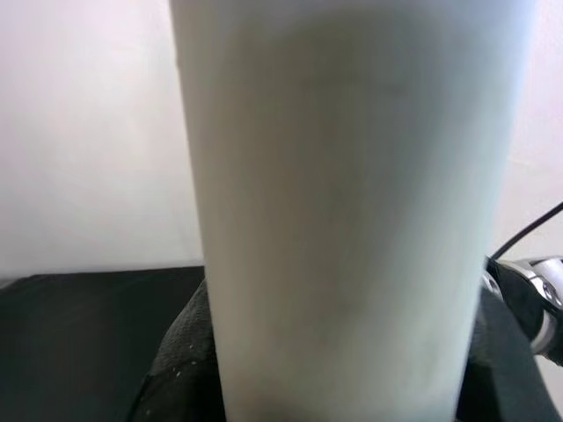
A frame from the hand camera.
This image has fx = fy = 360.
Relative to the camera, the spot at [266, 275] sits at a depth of 2 inches.
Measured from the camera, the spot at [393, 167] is 2 inches away.
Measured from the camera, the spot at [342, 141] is 2 inches away.
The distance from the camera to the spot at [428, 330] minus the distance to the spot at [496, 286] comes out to -7 inches.
